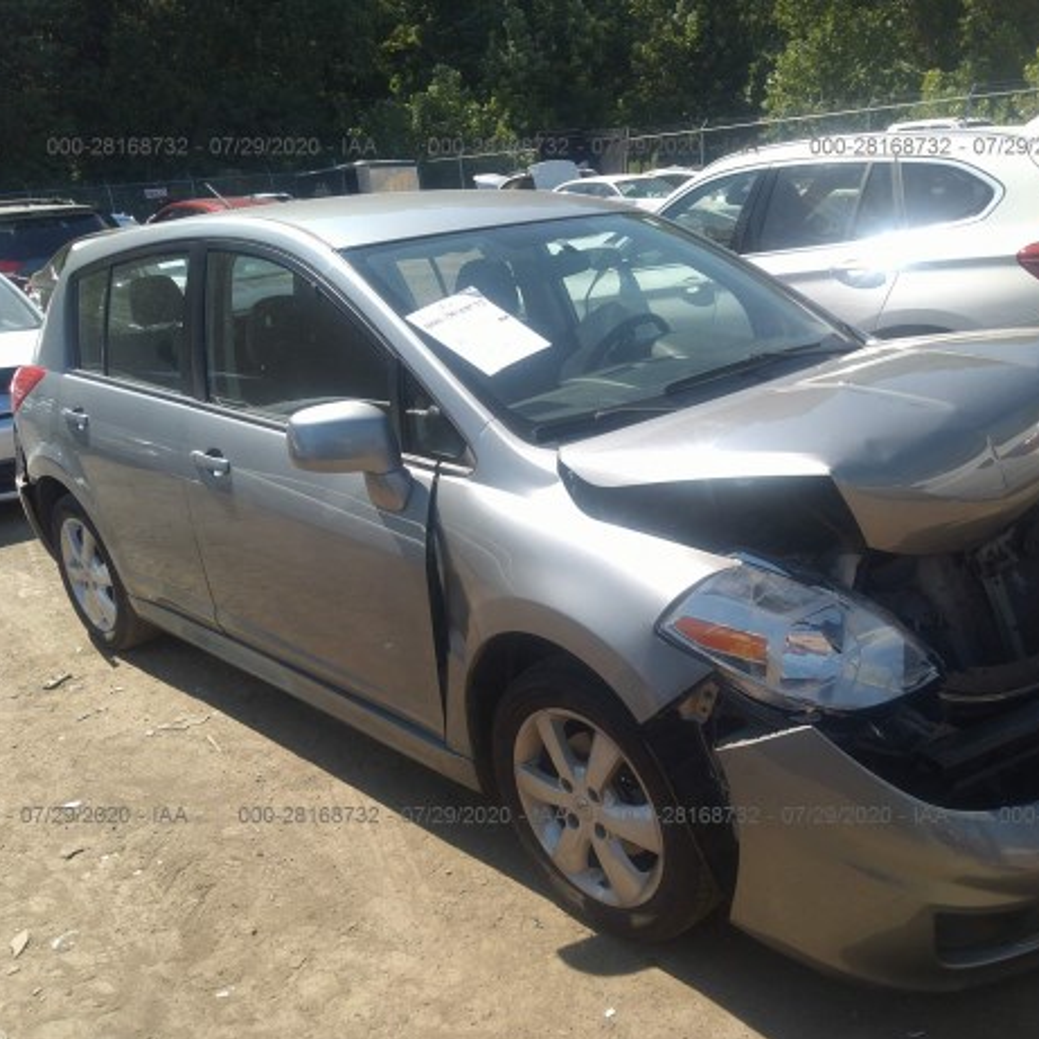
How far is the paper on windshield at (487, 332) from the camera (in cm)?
344.7
